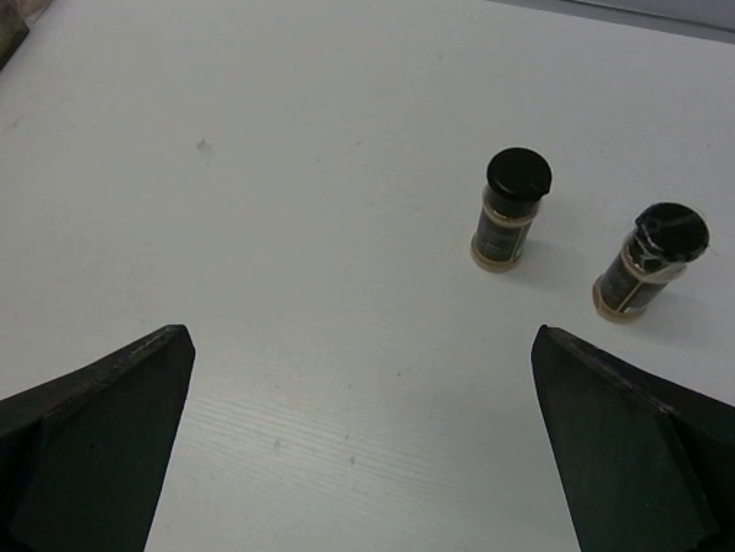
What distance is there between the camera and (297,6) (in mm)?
585

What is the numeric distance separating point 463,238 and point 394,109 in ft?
0.480

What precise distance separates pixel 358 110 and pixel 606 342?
0.289 metres

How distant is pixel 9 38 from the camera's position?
0.561 m

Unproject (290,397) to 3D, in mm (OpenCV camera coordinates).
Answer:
(-55, 86, 407)

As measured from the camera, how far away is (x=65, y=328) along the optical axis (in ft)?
1.430

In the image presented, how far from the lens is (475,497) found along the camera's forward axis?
374 millimetres

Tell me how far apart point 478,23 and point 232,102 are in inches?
10.11

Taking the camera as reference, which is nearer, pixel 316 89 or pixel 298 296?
pixel 298 296

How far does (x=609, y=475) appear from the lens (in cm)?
10.3

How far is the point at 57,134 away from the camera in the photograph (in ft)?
1.712

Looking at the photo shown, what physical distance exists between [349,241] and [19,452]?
0.388 m

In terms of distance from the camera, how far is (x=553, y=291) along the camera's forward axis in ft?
1.427

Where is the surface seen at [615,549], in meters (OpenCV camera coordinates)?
(0.043, 0.048, 0.101)

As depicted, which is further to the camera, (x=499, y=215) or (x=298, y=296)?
(x=298, y=296)

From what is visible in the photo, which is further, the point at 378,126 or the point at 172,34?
the point at 172,34

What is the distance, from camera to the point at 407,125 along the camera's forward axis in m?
0.510

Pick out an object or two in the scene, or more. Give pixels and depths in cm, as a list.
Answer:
- loose jar [511, 207]: 36.3 cm
